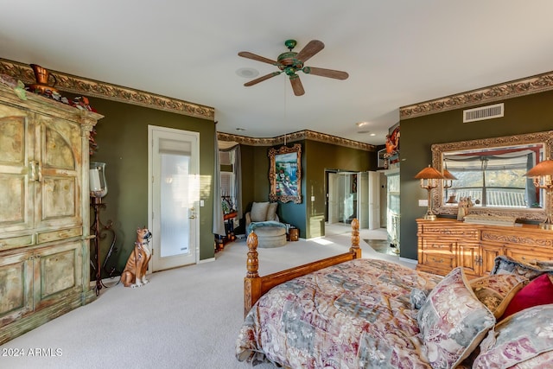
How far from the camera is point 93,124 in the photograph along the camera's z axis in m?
3.04

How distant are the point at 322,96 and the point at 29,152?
3646 mm

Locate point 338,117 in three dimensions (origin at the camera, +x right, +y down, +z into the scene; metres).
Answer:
(1.27, -1.36, 5.25)

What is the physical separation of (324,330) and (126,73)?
362 centimetres

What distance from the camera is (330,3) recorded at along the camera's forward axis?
203 centimetres

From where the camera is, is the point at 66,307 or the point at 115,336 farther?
the point at 66,307

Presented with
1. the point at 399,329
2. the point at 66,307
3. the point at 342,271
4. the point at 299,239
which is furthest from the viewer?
the point at 299,239

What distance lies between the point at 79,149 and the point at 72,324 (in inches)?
72.9

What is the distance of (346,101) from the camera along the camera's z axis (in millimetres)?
4262

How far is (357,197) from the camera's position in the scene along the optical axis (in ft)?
26.5

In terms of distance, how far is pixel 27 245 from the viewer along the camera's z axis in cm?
245

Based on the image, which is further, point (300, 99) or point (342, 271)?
point (300, 99)

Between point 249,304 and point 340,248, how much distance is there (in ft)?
13.2

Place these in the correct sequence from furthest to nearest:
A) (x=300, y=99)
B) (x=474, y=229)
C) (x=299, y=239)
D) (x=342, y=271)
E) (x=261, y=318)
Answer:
(x=299, y=239) > (x=300, y=99) > (x=474, y=229) > (x=342, y=271) > (x=261, y=318)

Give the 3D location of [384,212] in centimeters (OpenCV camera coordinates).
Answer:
(351, 90, 829)

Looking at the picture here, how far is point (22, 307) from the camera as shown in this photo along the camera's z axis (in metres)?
2.40

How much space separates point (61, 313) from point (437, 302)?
3479 millimetres

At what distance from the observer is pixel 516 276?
1.52 m

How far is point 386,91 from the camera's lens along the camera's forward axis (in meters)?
3.82

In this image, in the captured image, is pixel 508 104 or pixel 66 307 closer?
pixel 66 307

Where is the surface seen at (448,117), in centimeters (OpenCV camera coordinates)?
(276, -108, 410)

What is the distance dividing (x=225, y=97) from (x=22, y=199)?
2.77 m

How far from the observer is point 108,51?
2.74 meters
